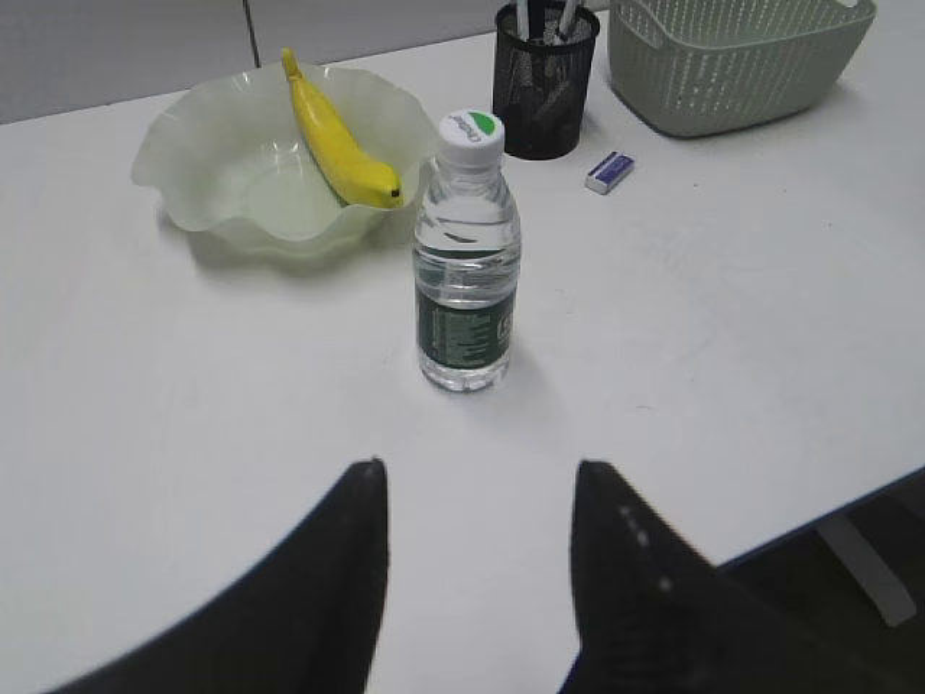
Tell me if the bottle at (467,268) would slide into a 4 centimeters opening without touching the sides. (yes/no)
no
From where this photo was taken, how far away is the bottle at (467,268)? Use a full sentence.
The bottle at (467,268) appears at a camera distance of 35.6 centimeters.
